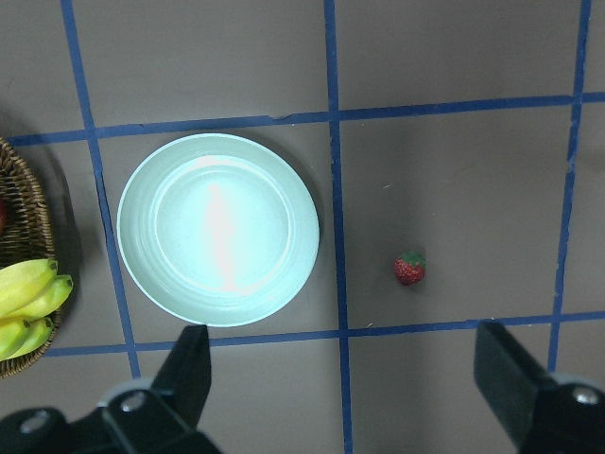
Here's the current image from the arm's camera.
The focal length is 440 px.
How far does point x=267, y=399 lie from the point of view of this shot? Maybe 20.3 inches.
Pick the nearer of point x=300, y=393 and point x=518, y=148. Going with point x=518, y=148.
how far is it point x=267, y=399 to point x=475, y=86 Somewhere around 16.0 inches.
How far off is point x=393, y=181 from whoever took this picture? 17.7 inches or so.
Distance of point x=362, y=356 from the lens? It's roughly 19.8 inches from the lens.
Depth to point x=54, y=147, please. Its depth is about 17.1 inches.
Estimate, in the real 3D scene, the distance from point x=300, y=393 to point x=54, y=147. Approximately 14.7 inches.
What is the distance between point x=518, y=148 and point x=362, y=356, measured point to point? 10.9 inches
